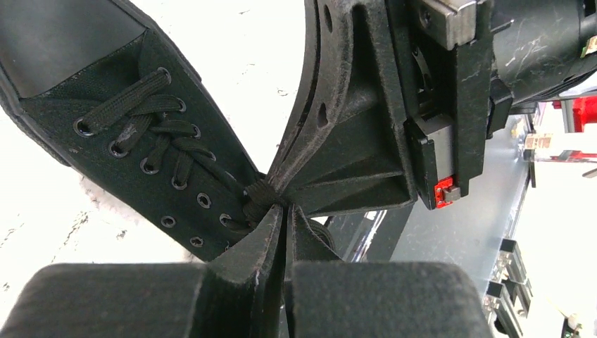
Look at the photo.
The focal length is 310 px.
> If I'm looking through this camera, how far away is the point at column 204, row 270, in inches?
The distance between the camera and the point at column 204, row 270 comes out to 1.3 inches.
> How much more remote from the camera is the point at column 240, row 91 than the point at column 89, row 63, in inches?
The distance from the camera to the point at column 240, row 91 exceeds that to the point at column 89, row 63 by 4.1 inches.
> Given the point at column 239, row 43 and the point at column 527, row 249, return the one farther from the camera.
Looking at the point at column 239, row 43 and the point at column 527, row 249, the one further back is the point at column 527, row 249.
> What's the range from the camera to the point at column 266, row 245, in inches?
The point at column 266, row 245 lies at roughly 3.6 inches from the camera.
